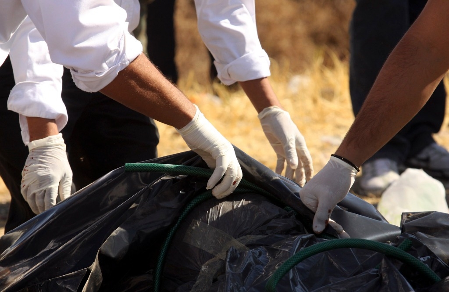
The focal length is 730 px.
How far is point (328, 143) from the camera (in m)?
3.140
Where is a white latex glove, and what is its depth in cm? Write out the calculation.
Position in the image: (213, 154)
Opposite edges: (194, 105), (233, 190)
Size in pixels = sqrt((233 - 194)^2 + (190 - 105)^2) = 94 px
Actual size: about 17.9 cm
Distance from the camera = focal length * actual size / size in pixels = 730 * 17.9 / 94 = 139.0 cm
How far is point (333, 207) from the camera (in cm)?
135.2
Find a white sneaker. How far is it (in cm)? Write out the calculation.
Position in the image: (378, 175)
Opposite edges: (361, 188), (395, 162)
Size in pixels = sqrt((395 - 361)^2 + (188 - 162)^2) = 43 px
Actual size: about 14.5 cm
Distance from the camera = focal length * actual size / size in pixels = 730 * 14.5 / 43 = 246.2 cm
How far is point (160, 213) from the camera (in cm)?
133.4
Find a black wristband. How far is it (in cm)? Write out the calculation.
Position in the image: (346, 161)
Opposite edges: (330, 154), (359, 169)
Size in pixels = sqrt((359 - 330)^2 + (169 - 154)^2) = 33 px
Actual size: about 6.3 cm
Distance from the camera = focal length * actual size / size in pixels = 730 * 6.3 / 33 = 139.4 cm
